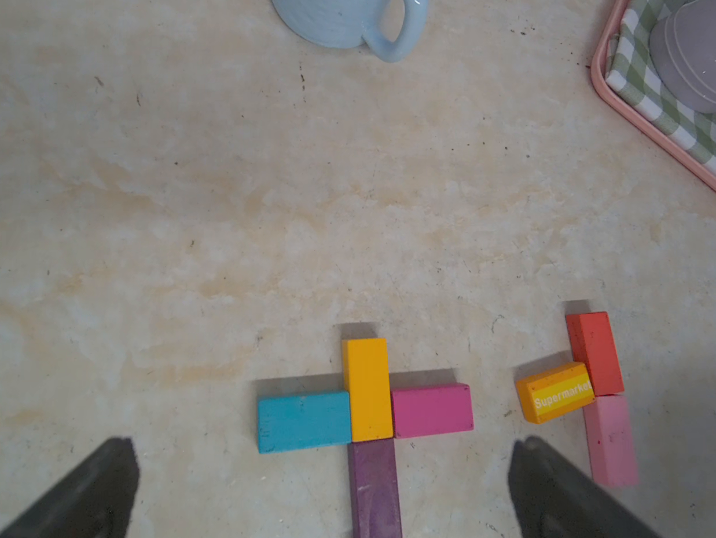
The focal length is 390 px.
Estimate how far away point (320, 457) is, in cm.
25.5
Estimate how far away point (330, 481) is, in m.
0.253
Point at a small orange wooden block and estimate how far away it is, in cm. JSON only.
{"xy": [555, 392], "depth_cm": 29.1}
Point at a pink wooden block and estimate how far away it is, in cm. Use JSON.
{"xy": [428, 409], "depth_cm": 26.5}
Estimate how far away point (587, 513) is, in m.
0.068
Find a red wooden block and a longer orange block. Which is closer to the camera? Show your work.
Red wooden block: pixel (590, 327), depth: about 31.2 cm
Longer orange block: pixel (362, 351), depth: about 26.3 cm
Comparison: 26.3 < 31.2
Closer to the camera: longer orange block
